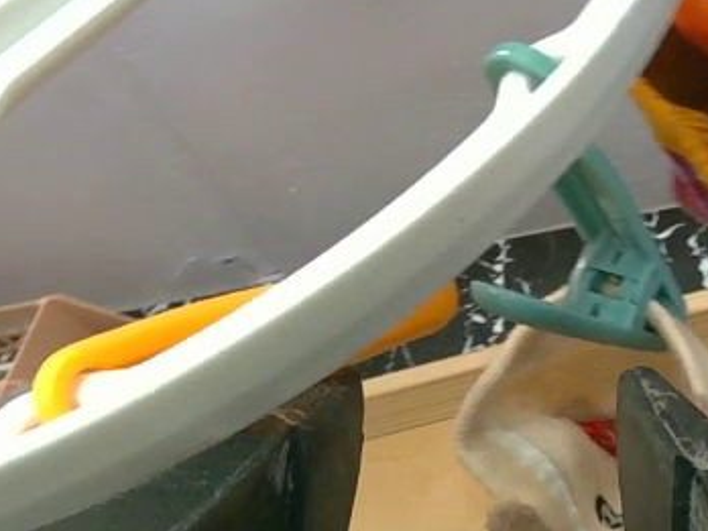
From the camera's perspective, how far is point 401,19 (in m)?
0.58

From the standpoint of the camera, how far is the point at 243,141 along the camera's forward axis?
0.70 metres

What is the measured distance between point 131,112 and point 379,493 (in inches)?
13.23

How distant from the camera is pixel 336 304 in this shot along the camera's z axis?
0.363 ft

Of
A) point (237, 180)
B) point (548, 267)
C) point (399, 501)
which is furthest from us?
point (237, 180)

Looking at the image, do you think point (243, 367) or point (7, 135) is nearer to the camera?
point (243, 367)

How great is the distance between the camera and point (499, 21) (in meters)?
0.57

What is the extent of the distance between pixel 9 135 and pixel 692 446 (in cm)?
72.3

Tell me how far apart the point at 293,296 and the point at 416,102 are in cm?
53.6

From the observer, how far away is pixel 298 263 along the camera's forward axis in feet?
2.59

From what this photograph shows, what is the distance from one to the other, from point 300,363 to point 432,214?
0.081ft

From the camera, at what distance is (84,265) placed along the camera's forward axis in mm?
849

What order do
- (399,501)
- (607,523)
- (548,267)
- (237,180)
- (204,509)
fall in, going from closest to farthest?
(204,509), (607,523), (399,501), (548,267), (237,180)

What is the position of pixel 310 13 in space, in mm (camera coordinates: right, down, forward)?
(-26, -165, 598)

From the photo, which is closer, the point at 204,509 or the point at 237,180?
the point at 204,509

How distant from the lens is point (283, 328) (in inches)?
4.35

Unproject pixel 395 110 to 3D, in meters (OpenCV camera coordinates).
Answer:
(0.032, -0.111, 0.643)

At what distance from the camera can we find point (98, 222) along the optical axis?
0.80 m

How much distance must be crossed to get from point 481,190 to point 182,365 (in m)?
0.04

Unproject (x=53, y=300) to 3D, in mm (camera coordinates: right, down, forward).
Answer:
(-237, 29, 773)

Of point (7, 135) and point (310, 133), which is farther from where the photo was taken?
point (7, 135)

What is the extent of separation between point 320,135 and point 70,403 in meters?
0.57

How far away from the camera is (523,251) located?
0.69m
